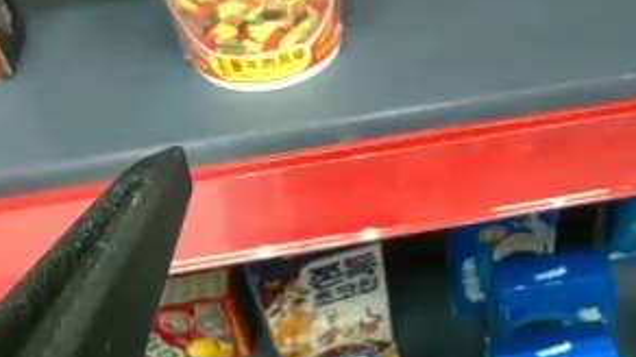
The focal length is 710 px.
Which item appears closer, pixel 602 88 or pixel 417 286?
pixel 602 88

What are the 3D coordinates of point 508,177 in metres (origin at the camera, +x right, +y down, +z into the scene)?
(0.076, 0.000, 0.277)

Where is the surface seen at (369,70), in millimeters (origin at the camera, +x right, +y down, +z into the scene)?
(23, -45, 303)

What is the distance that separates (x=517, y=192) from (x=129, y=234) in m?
0.204

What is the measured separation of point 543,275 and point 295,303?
0.195 meters

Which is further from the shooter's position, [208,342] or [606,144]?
[208,342]

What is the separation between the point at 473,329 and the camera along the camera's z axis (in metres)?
0.648

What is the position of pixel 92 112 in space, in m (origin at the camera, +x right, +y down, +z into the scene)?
(-0.090, -0.027, 0.308)

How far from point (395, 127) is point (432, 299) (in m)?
0.426

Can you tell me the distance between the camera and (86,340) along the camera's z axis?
0.292 feet

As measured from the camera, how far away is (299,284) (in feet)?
1.815

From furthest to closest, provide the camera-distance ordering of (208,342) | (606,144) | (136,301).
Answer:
1. (208,342)
2. (606,144)
3. (136,301)

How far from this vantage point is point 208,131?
11.30 inches

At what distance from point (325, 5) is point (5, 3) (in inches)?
5.82

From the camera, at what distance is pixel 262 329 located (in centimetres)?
66.1

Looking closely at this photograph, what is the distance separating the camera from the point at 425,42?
1.027 ft

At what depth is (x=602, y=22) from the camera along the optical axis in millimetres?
309

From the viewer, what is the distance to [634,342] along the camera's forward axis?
61.8 centimetres

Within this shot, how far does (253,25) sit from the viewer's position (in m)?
0.277

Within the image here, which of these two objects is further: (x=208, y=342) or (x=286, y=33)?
(x=208, y=342)

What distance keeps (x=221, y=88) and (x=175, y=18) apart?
33mm

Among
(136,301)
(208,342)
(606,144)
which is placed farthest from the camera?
(208,342)

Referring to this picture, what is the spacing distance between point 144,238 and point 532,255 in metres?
0.542
